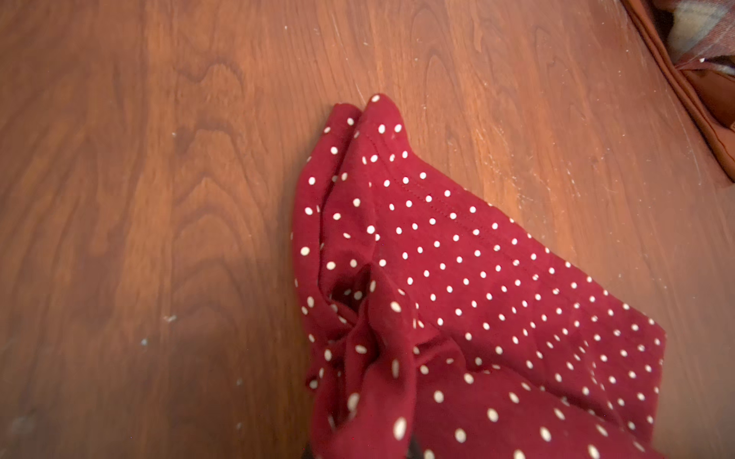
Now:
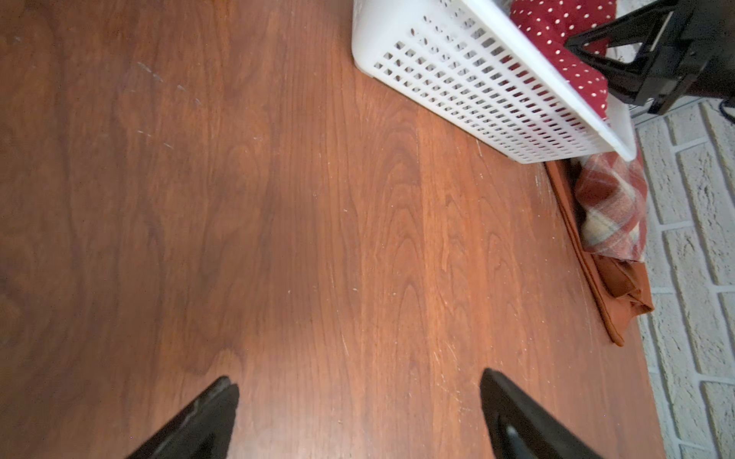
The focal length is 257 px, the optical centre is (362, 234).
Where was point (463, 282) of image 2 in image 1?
[505, 69]
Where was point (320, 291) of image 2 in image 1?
[322, 36]
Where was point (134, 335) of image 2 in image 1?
[115, 26]
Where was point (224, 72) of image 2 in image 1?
out of view
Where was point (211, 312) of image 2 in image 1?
[197, 25]
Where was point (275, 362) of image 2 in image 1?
[278, 89]
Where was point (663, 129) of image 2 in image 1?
out of view
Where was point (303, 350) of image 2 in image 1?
[311, 87]
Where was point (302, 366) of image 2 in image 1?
[311, 101]
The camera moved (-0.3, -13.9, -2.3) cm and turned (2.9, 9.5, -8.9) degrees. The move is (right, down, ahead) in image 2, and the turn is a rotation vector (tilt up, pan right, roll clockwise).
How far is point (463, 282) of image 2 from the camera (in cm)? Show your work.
In image 1: (505, 69)
Lens distortion: small, but non-square pixels can throw off triangulation
Estimated depth ≈ 24.8 cm
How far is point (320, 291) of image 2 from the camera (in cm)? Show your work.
In image 1: (322, 36)
Lens distortion: small, but non-square pixels can throw off triangulation
Estimated depth ≈ 17.1 cm
